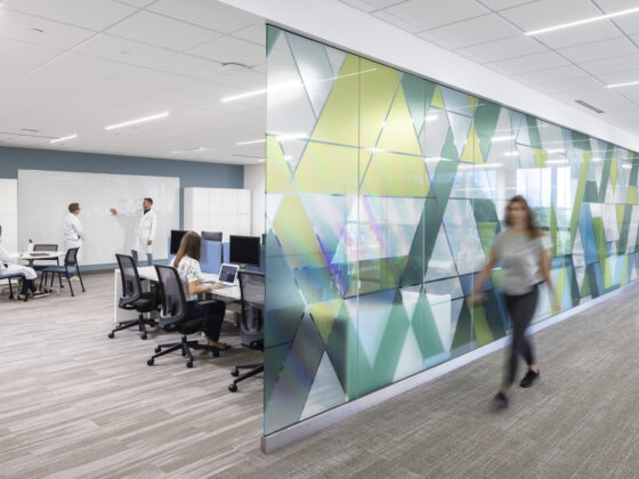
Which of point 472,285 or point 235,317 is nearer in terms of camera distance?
point 472,285

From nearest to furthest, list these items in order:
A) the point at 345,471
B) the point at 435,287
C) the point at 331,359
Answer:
the point at 345,471 < the point at 331,359 < the point at 435,287

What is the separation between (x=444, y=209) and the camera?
425 centimetres

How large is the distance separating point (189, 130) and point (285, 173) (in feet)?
17.2

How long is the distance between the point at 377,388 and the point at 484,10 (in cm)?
270

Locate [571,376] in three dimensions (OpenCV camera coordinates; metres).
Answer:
(2.08, 1.14, 4.08)

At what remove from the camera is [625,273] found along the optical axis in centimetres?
844

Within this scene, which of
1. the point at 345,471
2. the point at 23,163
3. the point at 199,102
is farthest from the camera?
the point at 23,163

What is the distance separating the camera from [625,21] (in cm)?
344

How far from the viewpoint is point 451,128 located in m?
4.31

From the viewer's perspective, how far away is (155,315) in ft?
20.5

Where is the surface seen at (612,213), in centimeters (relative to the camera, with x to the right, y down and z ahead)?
(467, -41, 786)

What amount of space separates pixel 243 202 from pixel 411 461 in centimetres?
1083

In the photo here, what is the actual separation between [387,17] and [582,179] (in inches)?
182

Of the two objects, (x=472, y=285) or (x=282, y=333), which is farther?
(x=472, y=285)

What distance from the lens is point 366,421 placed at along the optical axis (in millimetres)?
3276

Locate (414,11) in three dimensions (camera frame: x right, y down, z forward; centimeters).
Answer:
(64, -154, 337)

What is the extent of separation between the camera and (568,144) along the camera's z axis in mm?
6380

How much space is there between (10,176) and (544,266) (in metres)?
9.88

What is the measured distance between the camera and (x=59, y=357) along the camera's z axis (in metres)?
4.77

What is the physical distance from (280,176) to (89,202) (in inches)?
357

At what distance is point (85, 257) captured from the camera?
422 inches
